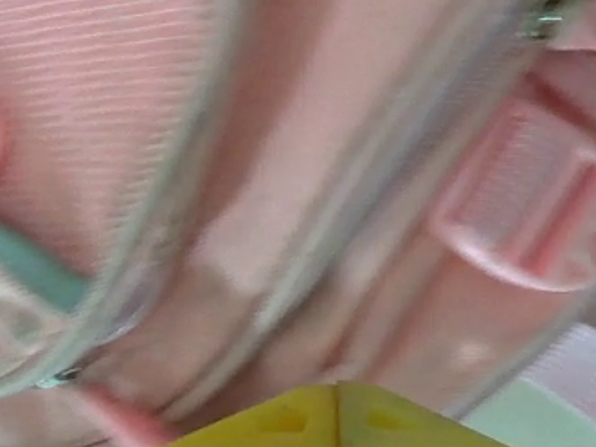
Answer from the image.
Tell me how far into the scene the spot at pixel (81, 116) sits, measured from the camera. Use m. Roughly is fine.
It's roughly 0.13m from the lens.
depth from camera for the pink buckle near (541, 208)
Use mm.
Close to 131mm.
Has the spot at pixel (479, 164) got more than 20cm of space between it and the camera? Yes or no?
no
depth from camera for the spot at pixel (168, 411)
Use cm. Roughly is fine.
Close to 15cm.
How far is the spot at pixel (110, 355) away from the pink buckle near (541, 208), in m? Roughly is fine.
Looks like 0.09m.
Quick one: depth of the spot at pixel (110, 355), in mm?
It's roughly 152mm from the lens.
